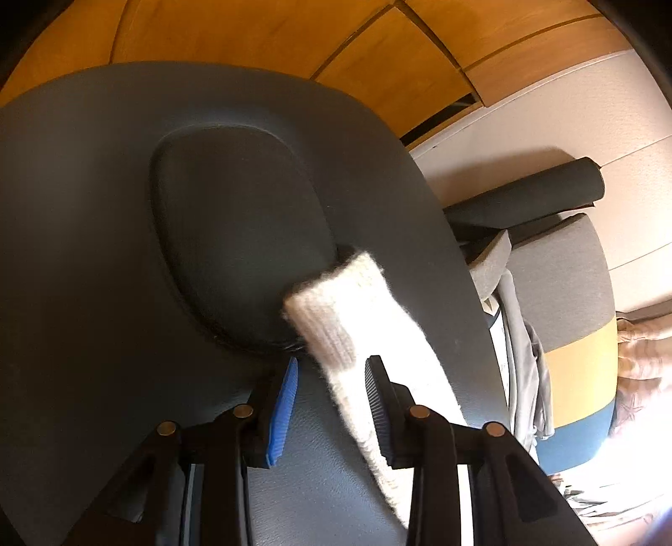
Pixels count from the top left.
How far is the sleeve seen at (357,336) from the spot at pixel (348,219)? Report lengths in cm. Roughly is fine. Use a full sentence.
Measured in 3D, the distance from the sleeve seen at (357,336) to the spot at pixel (348,219) is 9 cm.
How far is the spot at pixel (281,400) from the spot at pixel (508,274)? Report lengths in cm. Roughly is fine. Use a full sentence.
Measured in 3D, the distance from the spot at pixel (281,400) to the spot at pixel (508,274) is 72 cm.
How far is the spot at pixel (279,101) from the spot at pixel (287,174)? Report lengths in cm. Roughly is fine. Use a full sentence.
Measured in 3D, the distance from the spot at pixel (279,101) to the spot at pixel (287,174) is 10 cm.
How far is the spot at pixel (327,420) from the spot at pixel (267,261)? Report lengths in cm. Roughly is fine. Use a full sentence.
Measured in 3D, the distance from the spot at pixel (327,420) to the spot at pixel (267,261) is 10 cm.
